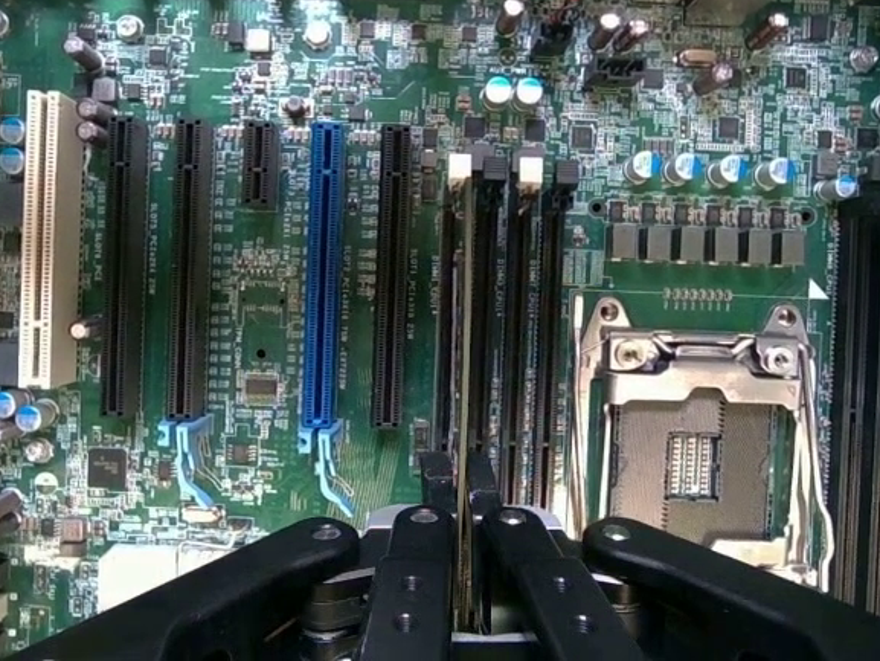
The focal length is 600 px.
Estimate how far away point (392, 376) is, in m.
0.178
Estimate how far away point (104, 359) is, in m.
0.179
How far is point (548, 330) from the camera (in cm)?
18.2
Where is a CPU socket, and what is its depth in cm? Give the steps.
Location: (691, 455)
Edges: (570, 436), (817, 444)
Span in pixels = √((817 - 570)² + (444 - 436)²) = 247 px
Real span ≈ 7.6 cm
Distance from the camera = focal length × real span / span in pixels = 600 × 7.6 / 247 = 18.5 cm
